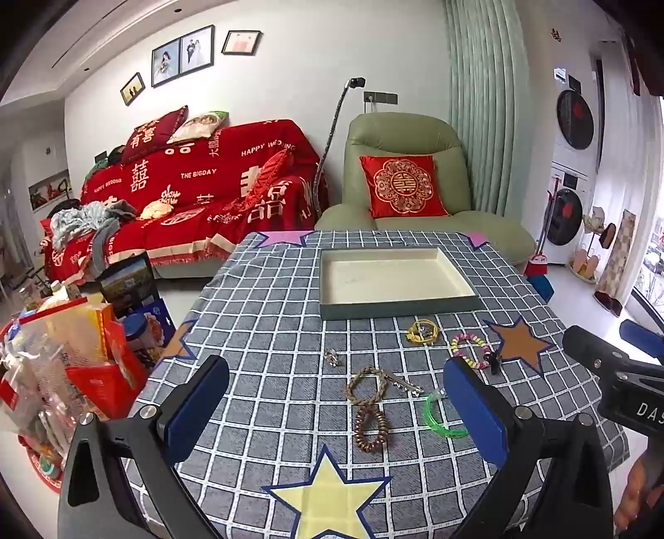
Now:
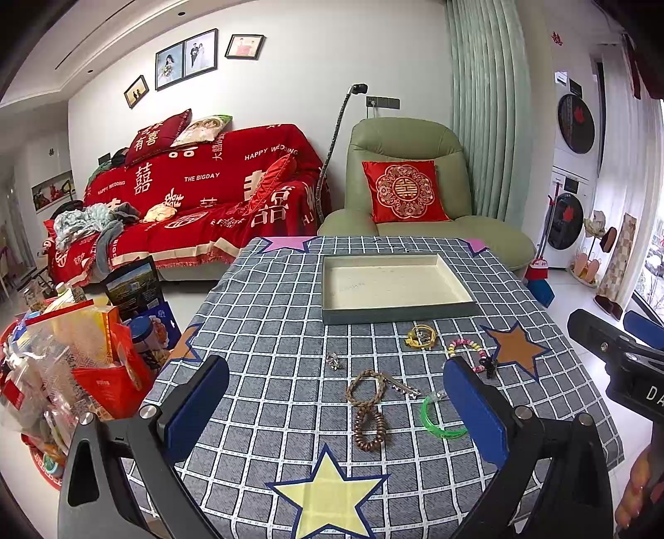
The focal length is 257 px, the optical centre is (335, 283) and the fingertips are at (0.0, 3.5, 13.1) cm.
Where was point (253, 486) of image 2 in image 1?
[249, 490]
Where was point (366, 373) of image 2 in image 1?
[366, 370]
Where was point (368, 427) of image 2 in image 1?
[369, 426]
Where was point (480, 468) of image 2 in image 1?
[486, 468]
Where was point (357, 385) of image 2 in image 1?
[357, 382]
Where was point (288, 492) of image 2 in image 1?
[285, 496]
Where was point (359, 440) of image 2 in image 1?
[360, 441]
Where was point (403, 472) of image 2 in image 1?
[406, 474]
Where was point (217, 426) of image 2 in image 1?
[210, 426]
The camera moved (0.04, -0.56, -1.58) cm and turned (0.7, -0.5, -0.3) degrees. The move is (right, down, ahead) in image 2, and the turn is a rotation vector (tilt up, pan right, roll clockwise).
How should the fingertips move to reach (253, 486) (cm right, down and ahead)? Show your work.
In image 1: (249, 490)
Lens distortion: too large to triangulate
Estimated depth ≈ 20.7 cm
Right of the camera ≈ -9.0 cm
Down from the camera ≈ 22.4 cm
Offset = (right, down, depth) − fingertips = (-9.0, 22.4, 20.7) − (0.0, 3.5, 13.1) = (-9.0, 18.9, 7.6) cm
If I closed now, would that point be between the fingertips? no
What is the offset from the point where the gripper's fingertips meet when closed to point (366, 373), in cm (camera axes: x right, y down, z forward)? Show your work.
In image 1: (366, 370)
Lens distortion: small
Without the rotation = (366, 370) rotated by (-0.7, 0.5, 0.3) degrees = (368, 374)
Disparity in x = 368 − 366 = 2 px, too small to triangulate
Estimated depth ≈ 34.3 cm
Right of the camera ≈ 4.4 cm
Down from the camera ≈ 12.6 cm
Offset = (right, down, depth) − fingertips = (4.4, 12.6, 34.3) − (0.0, 3.5, 13.1) = (4.4, 9.1, 21.2) cm
If I closed now, would that point be between the fingertips? no
